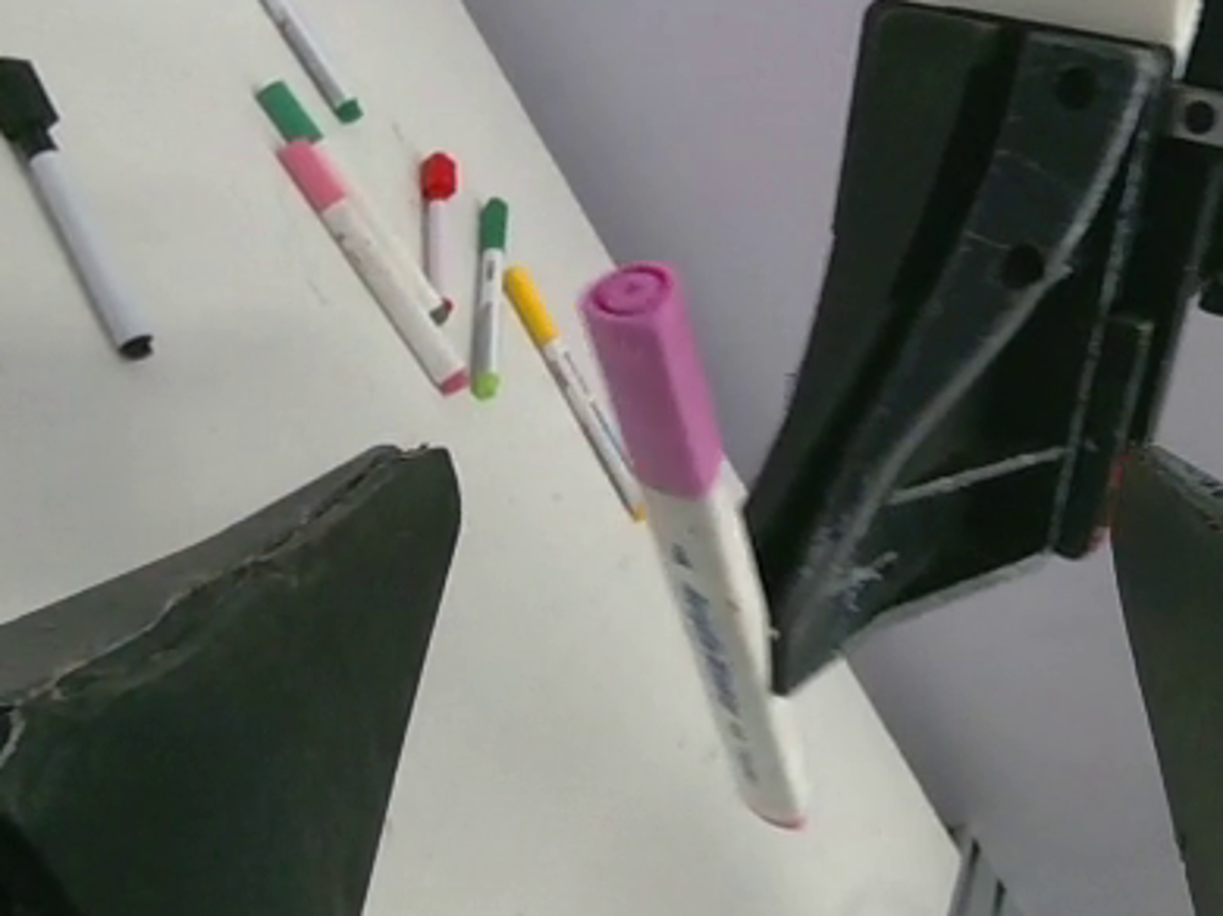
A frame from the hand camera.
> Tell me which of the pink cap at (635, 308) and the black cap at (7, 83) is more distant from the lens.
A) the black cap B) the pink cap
A
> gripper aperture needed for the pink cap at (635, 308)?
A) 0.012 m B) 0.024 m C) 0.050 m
A
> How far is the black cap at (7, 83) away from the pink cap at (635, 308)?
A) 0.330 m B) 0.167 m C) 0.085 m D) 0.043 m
A
